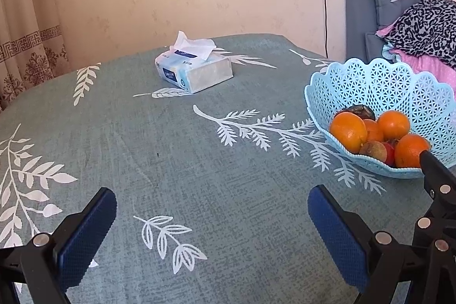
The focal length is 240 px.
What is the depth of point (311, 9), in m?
1.25
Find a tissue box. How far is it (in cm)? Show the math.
Position in the image: (193, 74)
Endpoints: (192, 93), (195, 55)
Apparent size = √((195 - 192)² + (93 - 55)²) = 38 px
True size ≈ 6.4 cm
Distance from the camera = focal length · true size / apparent size = 240 · 6.4 / 38 = 40.4 cm
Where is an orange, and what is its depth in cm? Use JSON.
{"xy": [347, 127], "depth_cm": 19.4}
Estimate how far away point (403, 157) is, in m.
0.16
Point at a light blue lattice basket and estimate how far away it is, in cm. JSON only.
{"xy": [382, 85], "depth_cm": 27.7}
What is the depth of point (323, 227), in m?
0.09
